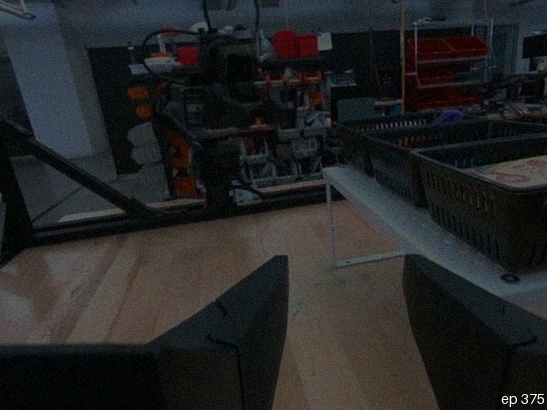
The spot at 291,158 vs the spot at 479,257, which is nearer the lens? spot at 479,257
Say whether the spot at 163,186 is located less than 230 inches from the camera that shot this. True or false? true
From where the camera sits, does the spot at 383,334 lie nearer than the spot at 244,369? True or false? false
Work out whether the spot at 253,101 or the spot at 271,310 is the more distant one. spot at 253,101
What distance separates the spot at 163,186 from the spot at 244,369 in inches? 119.2
